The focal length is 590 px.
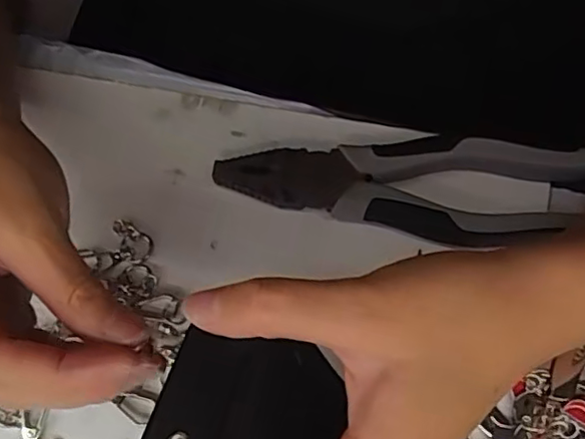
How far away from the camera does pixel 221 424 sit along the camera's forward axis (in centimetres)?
17.0

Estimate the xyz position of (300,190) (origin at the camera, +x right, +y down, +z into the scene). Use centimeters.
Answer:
(0.4, -1.4, 29.0)

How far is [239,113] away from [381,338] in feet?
0.598

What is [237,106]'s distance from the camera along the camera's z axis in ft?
1.059

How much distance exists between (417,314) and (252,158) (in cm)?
14.9

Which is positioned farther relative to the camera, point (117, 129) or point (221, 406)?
point (117, 129)

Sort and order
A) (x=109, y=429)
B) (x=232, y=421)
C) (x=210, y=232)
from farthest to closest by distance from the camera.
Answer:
(x=210, y=232), (x=109, y=429), (x=232, y=421)

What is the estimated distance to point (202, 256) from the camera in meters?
0.298

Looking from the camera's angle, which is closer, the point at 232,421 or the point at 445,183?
the point at 232,421

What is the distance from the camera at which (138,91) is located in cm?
32.7

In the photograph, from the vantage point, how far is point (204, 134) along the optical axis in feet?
1.046

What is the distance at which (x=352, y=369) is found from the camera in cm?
18.2

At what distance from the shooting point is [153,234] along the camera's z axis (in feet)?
0.993

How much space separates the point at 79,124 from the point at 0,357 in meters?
0.170

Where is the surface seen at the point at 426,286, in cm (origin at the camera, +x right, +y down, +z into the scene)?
(4.0, 2.0, 17.7)

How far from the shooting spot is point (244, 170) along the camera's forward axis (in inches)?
11.72

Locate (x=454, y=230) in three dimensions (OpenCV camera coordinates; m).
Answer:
(0.077, 0.005, 0.279)

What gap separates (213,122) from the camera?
32.1 centimetres

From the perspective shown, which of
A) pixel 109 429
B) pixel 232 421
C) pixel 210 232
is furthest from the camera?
pixel 210 232

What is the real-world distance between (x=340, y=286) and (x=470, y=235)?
0.124 meters

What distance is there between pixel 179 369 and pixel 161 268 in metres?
0.108

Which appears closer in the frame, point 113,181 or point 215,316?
point 215,316

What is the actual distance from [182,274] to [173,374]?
0.104 metres
